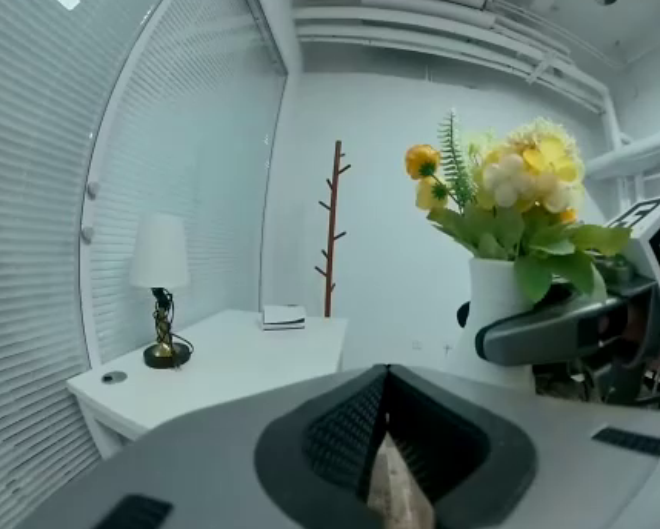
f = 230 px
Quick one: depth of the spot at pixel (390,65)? 5.2 feet
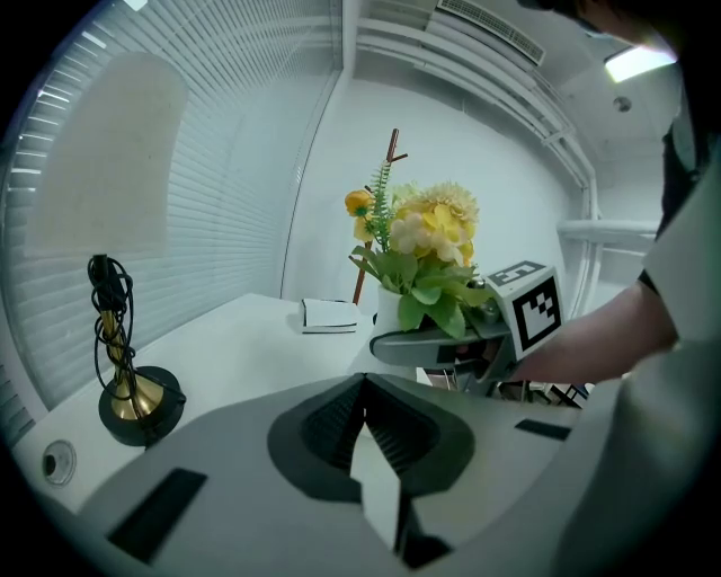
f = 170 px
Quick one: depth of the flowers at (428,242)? 0.5 feet
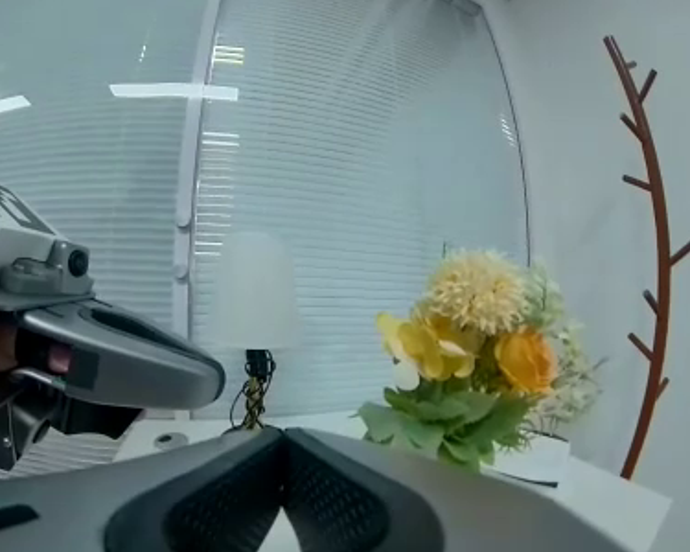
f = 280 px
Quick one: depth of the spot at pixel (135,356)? 0.3 feet
